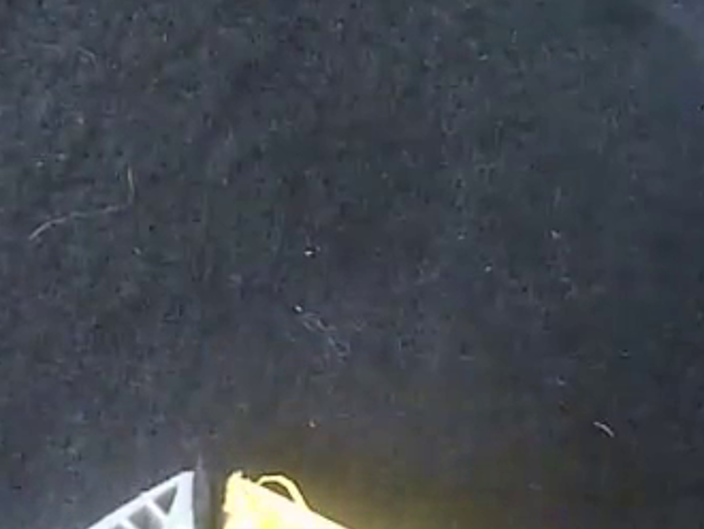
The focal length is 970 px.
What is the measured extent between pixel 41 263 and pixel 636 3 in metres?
0.108

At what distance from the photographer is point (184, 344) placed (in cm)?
14.8

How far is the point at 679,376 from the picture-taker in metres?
0.154

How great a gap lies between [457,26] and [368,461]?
0.074 meters

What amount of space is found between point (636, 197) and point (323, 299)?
0.177ft

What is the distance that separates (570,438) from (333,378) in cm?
3.8

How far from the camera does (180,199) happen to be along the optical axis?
0.154m

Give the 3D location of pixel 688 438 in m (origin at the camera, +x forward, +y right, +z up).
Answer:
(0.152, 0.052, -0.027)

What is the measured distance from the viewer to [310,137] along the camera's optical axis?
158 mm

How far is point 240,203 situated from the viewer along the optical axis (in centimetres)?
15.5

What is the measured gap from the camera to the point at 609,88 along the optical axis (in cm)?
16.5

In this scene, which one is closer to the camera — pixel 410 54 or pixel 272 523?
pixel 272 523

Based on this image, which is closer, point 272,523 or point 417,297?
point 272,523

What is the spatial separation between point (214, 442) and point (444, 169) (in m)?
0.057

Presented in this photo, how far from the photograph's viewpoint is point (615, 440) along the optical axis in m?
0.151

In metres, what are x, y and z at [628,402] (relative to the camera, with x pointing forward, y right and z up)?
(0.153, 0.043, -0.022)

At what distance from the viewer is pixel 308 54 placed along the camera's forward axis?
0.532 ft

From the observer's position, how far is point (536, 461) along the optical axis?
0.149 meters

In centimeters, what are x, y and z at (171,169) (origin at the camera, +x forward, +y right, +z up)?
(15.5, -2.9, 1.5)

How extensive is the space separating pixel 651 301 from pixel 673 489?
0.097ft
